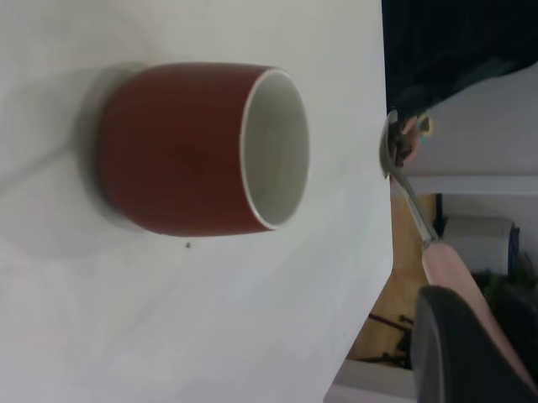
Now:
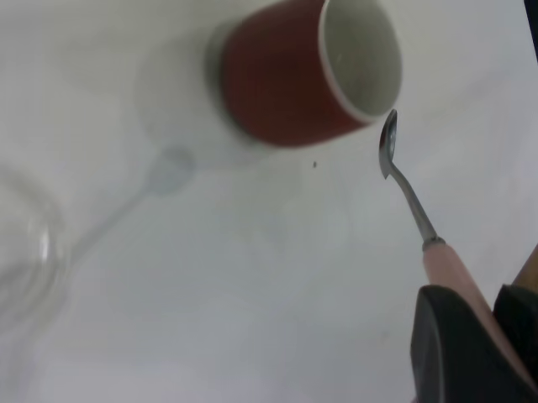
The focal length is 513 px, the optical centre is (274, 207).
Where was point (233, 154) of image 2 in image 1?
[88, 232]
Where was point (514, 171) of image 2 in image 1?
[359, 242]
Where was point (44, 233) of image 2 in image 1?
out of view
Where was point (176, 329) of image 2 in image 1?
out of view
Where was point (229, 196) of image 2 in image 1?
[76, 288]
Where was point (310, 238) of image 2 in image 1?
[167, 331]
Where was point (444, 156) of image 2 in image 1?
[306, 229]
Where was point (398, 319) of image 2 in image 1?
out of view
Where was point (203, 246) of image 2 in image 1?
[31, 358]
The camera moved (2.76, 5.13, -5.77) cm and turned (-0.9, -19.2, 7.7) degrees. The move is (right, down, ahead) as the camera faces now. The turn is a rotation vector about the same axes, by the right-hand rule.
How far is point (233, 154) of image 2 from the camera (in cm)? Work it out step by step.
Same point in image 1: (88, 232)
Lens distortion: small
Without the rotation = (88, 232) rotated by (0.9, 19.2, -7.7) degrees = (271, 235)
Shift in y = 235 − 154 = 81 px
Pixels from centre = 235 − 207 = 28 px
Depth = (focal length × move down − pixels from centre × move ahead) ÷ shift = (513 × 5.13 − 28 × (-5.77)) ÷ 81 = (2631.69 − (-161.56)) ÷ 81 = 2793.25 ÷ 81 = 34.5 cm
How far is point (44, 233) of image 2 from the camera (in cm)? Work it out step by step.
Same point in image 1: out of view, so can't triangulate
Depth by eye ≈ 26.0 cm
